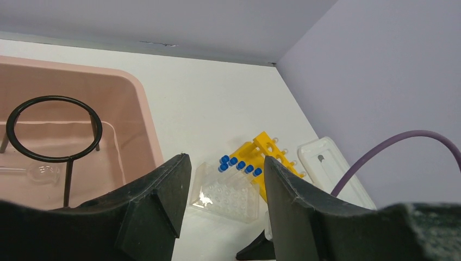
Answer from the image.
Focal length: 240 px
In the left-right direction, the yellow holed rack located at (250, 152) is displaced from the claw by 3.9 cm right.
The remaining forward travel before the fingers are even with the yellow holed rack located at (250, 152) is 21.6 cm.
